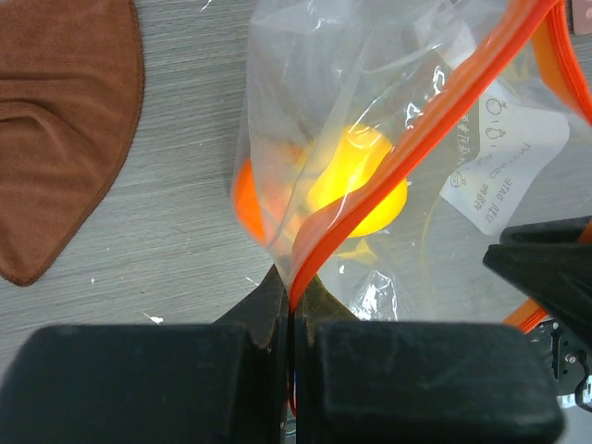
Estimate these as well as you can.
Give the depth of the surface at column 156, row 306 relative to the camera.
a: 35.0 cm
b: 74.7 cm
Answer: a
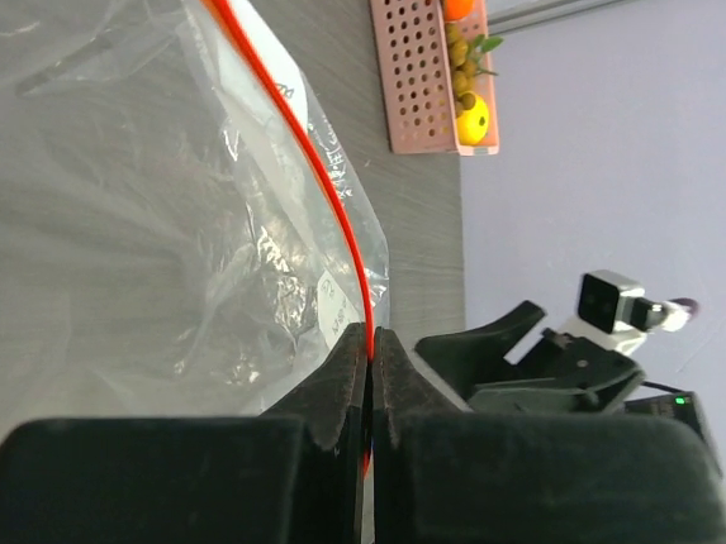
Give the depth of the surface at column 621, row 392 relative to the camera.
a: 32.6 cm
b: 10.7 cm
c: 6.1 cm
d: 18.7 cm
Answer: a
